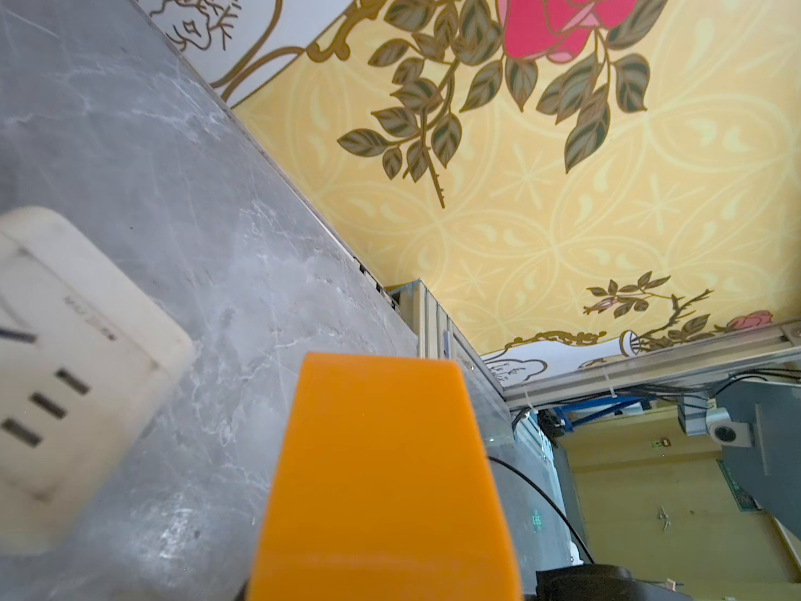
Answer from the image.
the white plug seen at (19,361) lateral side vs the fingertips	Left
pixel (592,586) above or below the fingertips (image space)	Below
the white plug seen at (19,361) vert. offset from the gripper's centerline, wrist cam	Up 5 centimeters
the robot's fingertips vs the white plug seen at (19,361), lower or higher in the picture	Lower
